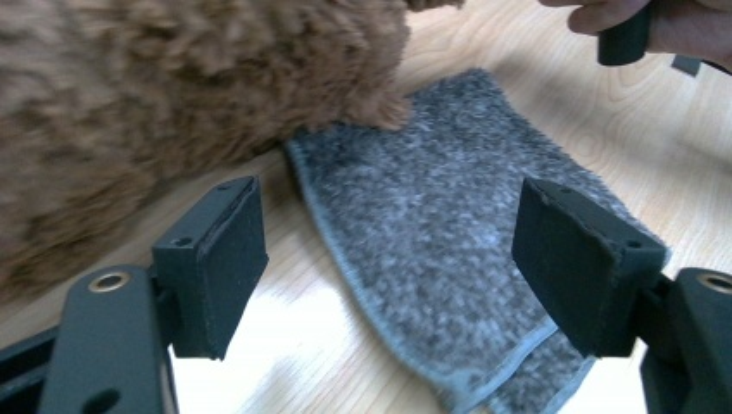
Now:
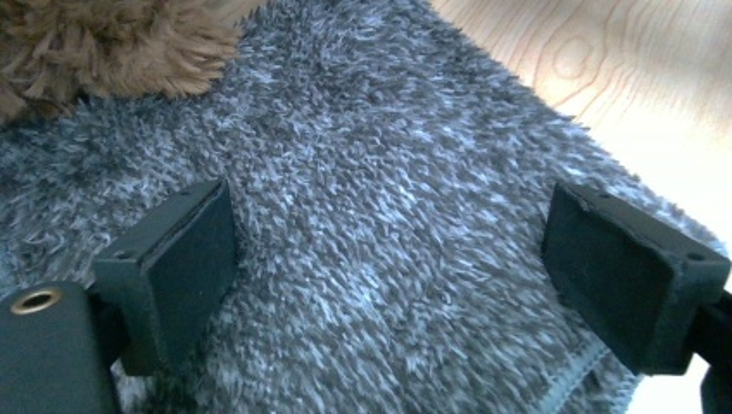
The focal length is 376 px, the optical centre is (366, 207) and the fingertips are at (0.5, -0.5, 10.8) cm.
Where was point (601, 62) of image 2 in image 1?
[602, 150]
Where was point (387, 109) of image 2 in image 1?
[493, 153]
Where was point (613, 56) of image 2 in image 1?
[609, 147]
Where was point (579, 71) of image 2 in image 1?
[589, 153]
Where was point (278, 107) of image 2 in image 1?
[436, 143]
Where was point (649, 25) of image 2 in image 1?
[629, 135]
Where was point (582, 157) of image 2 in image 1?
[598, 190]
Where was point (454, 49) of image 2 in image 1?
[525, 129]
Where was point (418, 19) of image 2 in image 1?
[504, 111]
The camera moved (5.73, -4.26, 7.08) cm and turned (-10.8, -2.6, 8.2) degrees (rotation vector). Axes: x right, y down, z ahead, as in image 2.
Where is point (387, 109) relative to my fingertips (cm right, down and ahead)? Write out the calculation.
In image 1: (493, 153)
Lens distortion: small
With the camera's turn undone = (493, 153) rotated by (10.8, 2.6, -8.2) degrees = (505, 56)
Disparity in x = 505 - 387 = 118 px
Pixels from centre = 505 - 366 = 139 px
Depth = (focal length * move right - pixels from centre * move ahead) / disparity = (376 * 5.73 - 139 * 7.08) / 118 = (2154.48 - 984.12) / 118 = 1170.36 / 118 = 9.9 cm
Right of the camera = (x - centre x) * depth / focal length = (387 - 366) * 9.9 / 376 = 0.6 cm
Down from the camera = (y - centre y) * depth / focal length = (109 - 207) * 9.9 / 376 = -2.6 cm
Offset = (right, down, depth) - fingertips = (0.6, -2.6, 9.9) - (0.5, -0.5, 10.8) = (0.1, -2.1, -0.9) cm
Between the fingers? no
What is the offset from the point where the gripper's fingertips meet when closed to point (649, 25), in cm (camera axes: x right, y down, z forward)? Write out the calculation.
In image 1: (629, 135)
Lens distortion: small
With the camera's turn undone = (629, 135) rotated by (10.8, 2.6, -8.2) degrees = (655, 11)
Disparity in y = 11 - 25 = -14 px
Pixels from centre = 11 - 207 = -196 px
Depth = (focal length * move down - pixels from centre * move ahead) / disparity = (376 * (-4.26) - (-196) * 7.08) / (-14) = (-1601.76 - (-1387.68)) / (-14) = -214.08 / (-14) = 15.3 cm
Right of the camera: about 11.6 cm
Down from the camera: about -7.5 cm
Offset = (right, down, depth) - fingertips = (11.6, -7.5, 15.3) - (0.5, -0.5, 10.8) = (11.1, -7.0, 4.5) cm
Between the fingers? no
